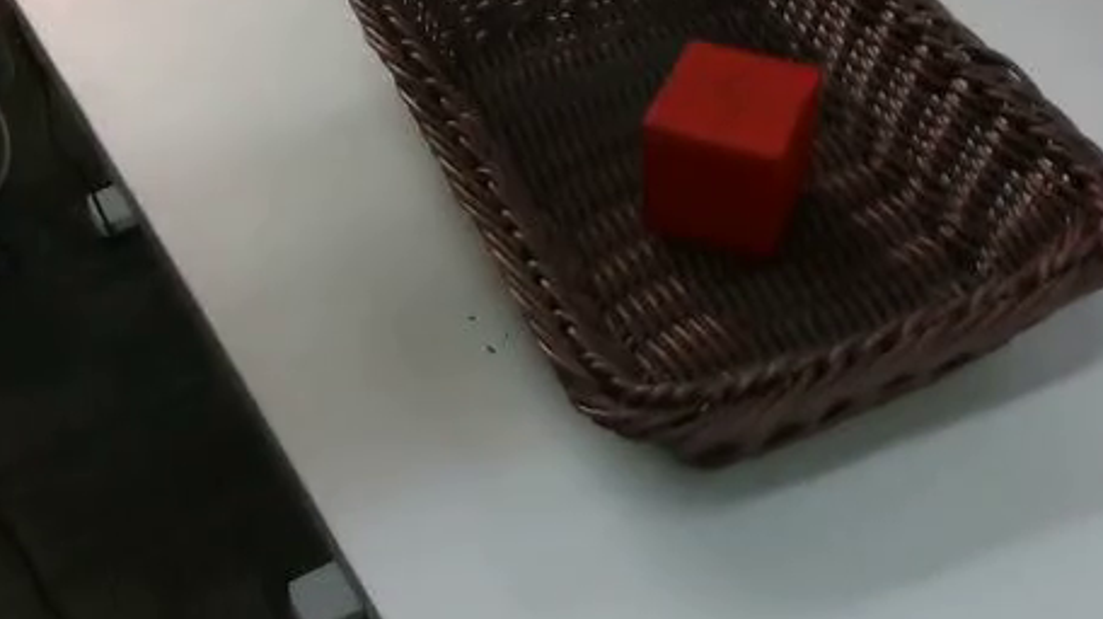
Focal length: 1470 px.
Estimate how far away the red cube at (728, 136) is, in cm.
51.0
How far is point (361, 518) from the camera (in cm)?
47.4
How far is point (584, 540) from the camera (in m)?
0.46
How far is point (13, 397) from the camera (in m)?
1.47
